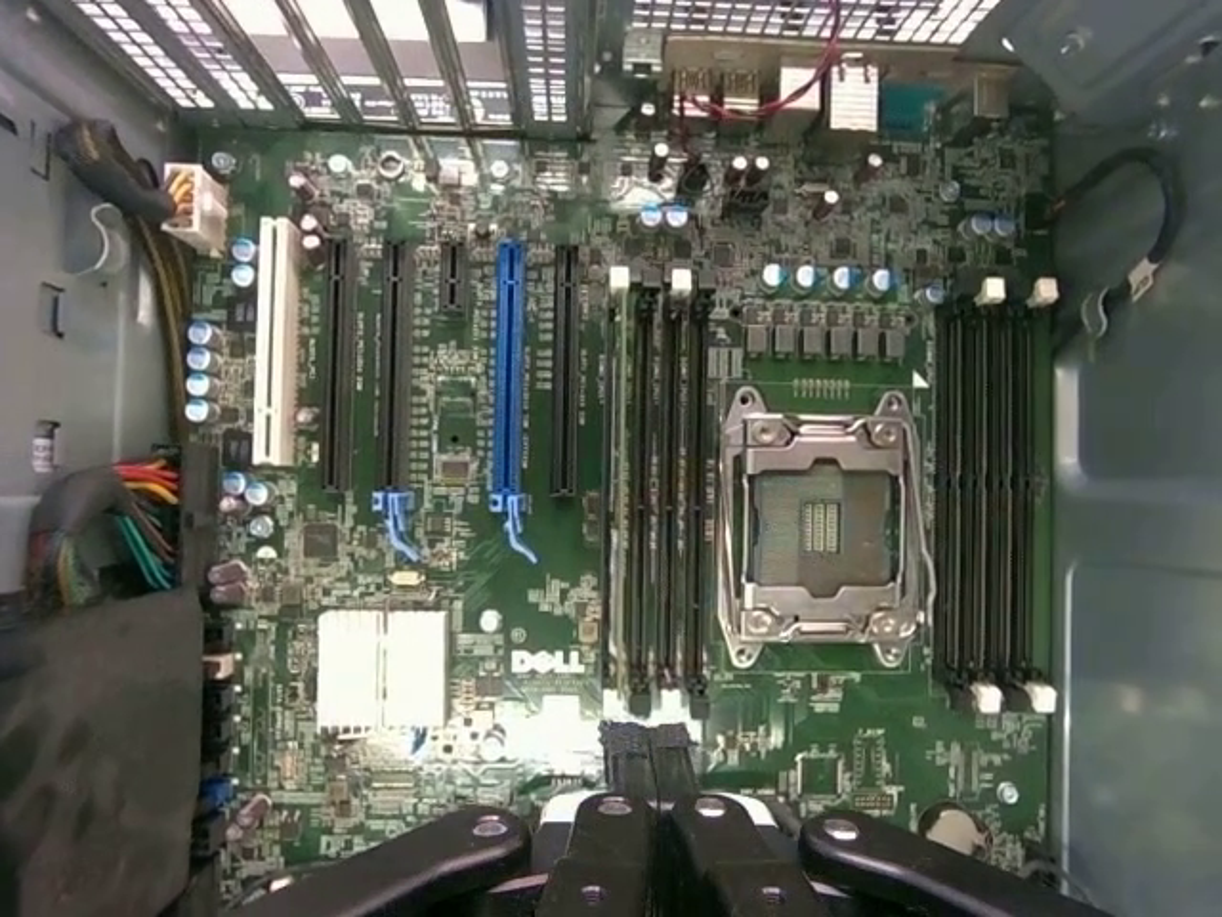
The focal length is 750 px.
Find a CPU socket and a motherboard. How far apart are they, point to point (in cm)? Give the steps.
CPU socket: at (825, 562), depth ≈ 27.8 cm
Motherboard: at (642, 425), depth ≈ 27.6 cm
Offset in the image plane ≈ 8.5 cm
Depth offset = 27.8 - 27.6 = 0.2 cm
Straight-line distance = √(offset in the image plane² + depth offset²) = √(8.5² + 0.2²) = 8.5 cm
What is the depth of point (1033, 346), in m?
0.285
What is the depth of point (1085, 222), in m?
0.270
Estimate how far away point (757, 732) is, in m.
0.277
